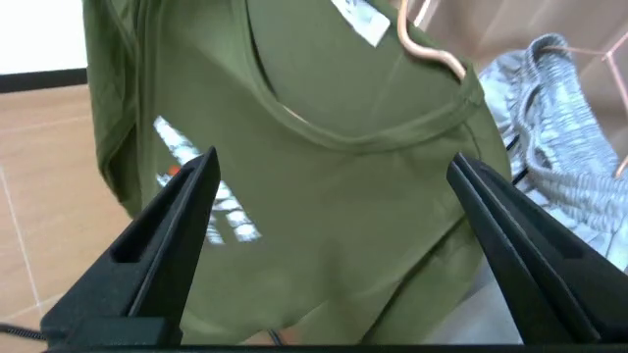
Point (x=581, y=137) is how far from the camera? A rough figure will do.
about 13 inches
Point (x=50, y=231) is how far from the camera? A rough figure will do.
about 40 inches
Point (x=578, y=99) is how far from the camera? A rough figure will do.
about 14 inches
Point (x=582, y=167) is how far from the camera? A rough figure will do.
about 13 inches
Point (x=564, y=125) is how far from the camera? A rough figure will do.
about 14 inches
